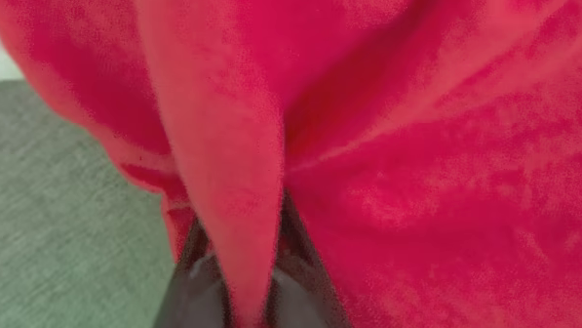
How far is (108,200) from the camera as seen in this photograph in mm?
106

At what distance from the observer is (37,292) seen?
10.8cm

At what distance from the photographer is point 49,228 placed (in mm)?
106

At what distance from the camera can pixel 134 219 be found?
10.7cm

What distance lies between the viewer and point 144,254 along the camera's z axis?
0.11m
